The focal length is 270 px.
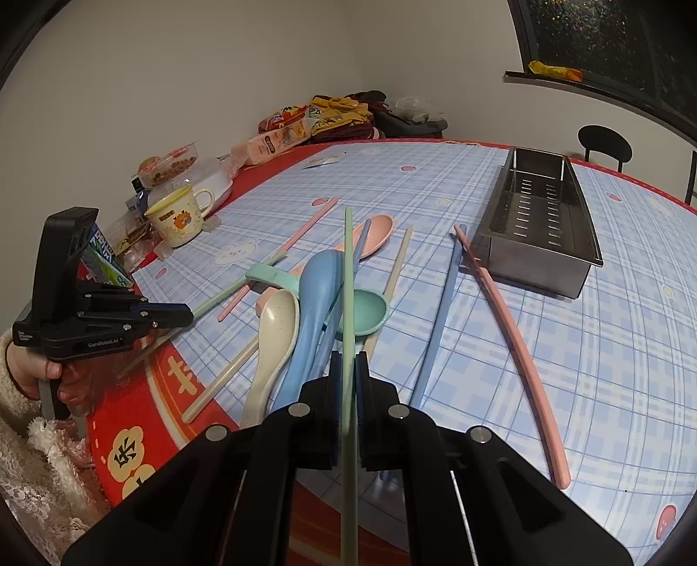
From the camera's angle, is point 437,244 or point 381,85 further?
point 381,85

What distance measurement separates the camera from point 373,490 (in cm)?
10.5

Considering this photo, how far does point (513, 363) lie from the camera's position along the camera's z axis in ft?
0.44

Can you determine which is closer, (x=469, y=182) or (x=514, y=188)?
(x=514, y=188)

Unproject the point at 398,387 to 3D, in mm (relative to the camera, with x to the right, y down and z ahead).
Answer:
(30, 57, 147)

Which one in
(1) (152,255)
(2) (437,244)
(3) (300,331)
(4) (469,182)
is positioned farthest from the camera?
(1) (152,255)

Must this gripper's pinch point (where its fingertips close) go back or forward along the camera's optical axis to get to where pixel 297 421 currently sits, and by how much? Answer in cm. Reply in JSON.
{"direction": "back", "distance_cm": 5.6}

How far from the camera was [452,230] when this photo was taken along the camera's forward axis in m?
0.25

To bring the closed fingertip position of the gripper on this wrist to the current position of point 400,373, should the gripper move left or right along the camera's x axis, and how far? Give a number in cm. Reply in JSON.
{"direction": "right", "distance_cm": 3.1}

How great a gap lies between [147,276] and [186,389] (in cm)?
29.9

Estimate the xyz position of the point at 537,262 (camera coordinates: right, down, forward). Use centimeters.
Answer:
(13.5, -1.9, 15.5)

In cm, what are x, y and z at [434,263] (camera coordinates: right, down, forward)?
(7.4, -2.2, 21.9)

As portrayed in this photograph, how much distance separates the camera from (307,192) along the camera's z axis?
1.371 ft

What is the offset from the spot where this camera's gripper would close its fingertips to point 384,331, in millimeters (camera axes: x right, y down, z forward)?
(24, -8, 51)

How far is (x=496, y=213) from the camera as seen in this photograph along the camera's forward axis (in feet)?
0.62

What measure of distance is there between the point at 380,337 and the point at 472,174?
0.31 metres

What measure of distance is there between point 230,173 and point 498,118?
44.52 inches

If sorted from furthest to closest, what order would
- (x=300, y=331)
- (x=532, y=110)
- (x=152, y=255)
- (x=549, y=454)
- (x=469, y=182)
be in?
(x=532, y=110) → (x=152, y=255) → (x=469, y=182) → (x=300, y=331) → (x=549, y=454)

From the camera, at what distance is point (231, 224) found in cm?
40.2

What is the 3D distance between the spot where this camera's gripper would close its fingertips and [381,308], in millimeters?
52

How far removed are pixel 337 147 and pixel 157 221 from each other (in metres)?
0.49

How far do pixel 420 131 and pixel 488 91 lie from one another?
42.2 cm

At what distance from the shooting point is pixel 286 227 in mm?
337

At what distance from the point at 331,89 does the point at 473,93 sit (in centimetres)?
66.1

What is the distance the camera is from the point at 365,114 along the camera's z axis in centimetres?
89.5

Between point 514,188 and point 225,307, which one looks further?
point 514,188

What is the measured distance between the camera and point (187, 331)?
0.750 ft
